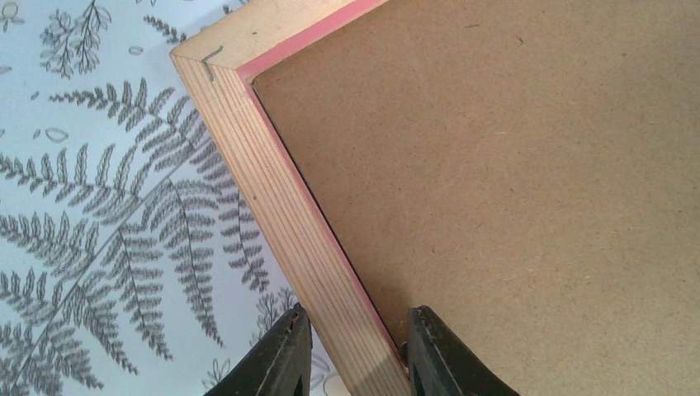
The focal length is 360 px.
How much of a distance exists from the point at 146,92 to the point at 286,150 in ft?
0.177

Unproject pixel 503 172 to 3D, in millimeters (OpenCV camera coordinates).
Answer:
(45, -7, 107)

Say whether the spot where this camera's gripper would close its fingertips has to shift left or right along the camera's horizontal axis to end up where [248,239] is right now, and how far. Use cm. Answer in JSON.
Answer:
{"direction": "left", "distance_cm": 3.5}

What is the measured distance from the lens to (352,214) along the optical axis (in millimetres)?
110

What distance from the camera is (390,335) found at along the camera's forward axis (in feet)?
0.355

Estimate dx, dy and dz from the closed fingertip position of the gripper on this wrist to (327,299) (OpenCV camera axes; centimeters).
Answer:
(-0.9, -0.5, 0.8)

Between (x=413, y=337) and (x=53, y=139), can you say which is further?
(x=53, y=139)

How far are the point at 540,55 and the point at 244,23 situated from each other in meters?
0.090

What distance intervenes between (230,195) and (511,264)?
0.295 feet

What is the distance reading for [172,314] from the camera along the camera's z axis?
0.116m

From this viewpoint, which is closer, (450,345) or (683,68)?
(450,345)

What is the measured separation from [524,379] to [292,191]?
0.289 ft

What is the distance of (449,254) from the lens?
0.352ft

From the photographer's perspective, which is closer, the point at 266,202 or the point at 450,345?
the point at 450,345

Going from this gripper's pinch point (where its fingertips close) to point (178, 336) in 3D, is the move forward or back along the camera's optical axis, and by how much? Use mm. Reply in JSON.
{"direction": "forward", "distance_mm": 20}

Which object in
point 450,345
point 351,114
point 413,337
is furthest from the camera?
point 351,114

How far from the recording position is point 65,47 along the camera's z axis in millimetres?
123

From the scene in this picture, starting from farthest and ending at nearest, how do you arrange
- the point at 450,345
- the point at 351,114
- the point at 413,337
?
the point at 351,114 → the point at 413,337 → the point at 450,345

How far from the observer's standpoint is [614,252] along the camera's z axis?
10.4 centimetres

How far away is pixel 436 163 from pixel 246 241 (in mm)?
65

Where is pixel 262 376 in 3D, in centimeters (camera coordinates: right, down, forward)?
(-1.5, 3.0, 5.9)

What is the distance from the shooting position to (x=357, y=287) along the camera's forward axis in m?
0.104

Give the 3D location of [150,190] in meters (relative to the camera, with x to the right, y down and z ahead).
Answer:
(-0.067, -0.002, 0.118)

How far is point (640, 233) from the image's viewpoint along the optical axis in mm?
103

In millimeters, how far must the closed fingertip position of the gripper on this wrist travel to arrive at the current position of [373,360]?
14

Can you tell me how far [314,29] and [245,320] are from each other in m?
0.094

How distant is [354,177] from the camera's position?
110 mm
